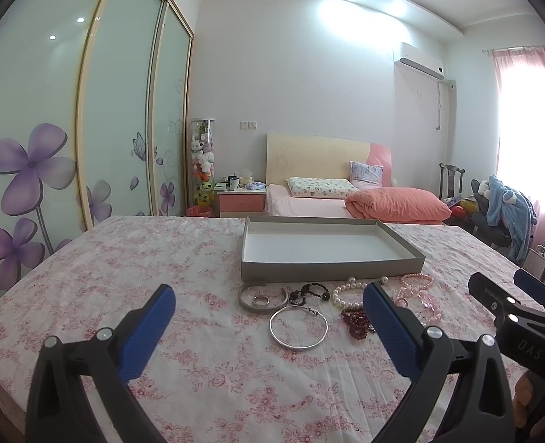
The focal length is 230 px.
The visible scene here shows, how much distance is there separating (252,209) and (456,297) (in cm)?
201.0

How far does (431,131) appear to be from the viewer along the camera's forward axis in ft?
7.82

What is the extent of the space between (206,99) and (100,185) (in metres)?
1.67

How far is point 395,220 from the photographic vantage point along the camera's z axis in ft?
4.29

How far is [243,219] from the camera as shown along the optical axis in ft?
1.94

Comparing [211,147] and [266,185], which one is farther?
[266,185]

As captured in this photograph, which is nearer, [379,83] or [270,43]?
[270,43]

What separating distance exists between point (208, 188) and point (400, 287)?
214.4 cm

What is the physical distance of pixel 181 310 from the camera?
0.26 meters

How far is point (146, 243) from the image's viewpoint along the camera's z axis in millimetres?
425

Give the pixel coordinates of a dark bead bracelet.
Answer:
(310, 291)

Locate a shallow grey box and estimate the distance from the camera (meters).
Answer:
[330,268], 0.328 meters

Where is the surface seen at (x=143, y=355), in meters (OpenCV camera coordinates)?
(-0.049, 0.051, 0.065)

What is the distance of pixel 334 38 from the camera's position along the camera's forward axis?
1.94 metres

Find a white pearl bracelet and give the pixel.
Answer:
(348, 294)

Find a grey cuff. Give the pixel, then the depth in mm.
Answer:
(249, 305), 275 mm

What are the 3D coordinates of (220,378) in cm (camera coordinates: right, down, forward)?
(-4.9, 14.9, 17.2)

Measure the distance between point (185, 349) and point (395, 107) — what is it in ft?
10.08

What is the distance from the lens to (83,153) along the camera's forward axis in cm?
74.3

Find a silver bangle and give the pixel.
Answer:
(298, 327)

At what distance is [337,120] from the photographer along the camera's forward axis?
2302mm

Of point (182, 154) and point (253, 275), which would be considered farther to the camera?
point (182, 154)

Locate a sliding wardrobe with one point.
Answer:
(51, 131)
